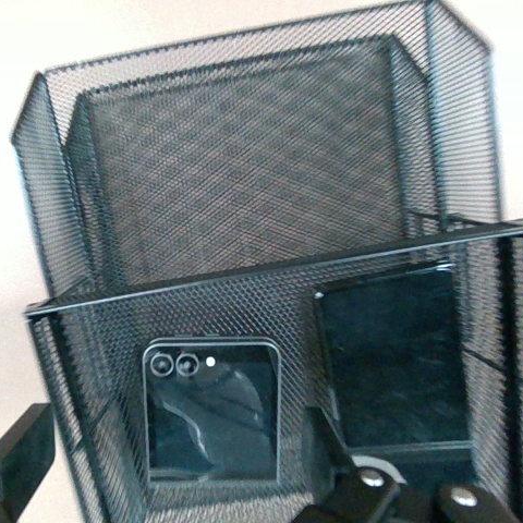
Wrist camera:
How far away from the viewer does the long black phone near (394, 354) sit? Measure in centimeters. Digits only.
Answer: 21.6
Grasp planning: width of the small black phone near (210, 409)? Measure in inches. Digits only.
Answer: 2.7
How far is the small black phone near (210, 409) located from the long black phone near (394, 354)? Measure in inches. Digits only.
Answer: 3.9
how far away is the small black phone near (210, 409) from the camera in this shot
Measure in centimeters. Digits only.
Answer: 22.3
